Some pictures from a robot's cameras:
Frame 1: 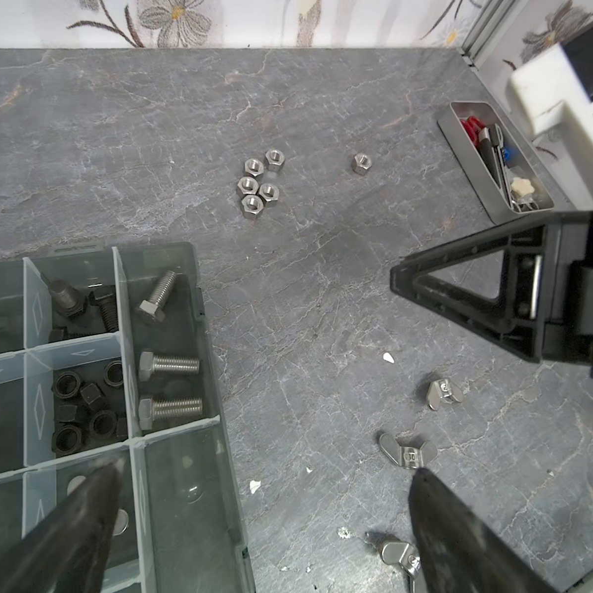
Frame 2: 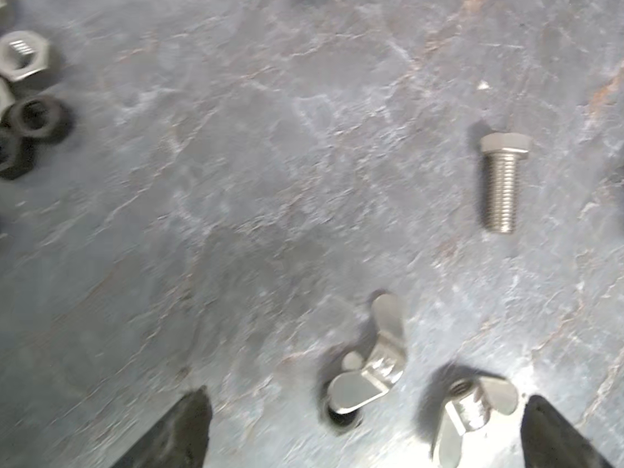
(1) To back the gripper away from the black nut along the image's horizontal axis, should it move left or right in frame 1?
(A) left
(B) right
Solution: B
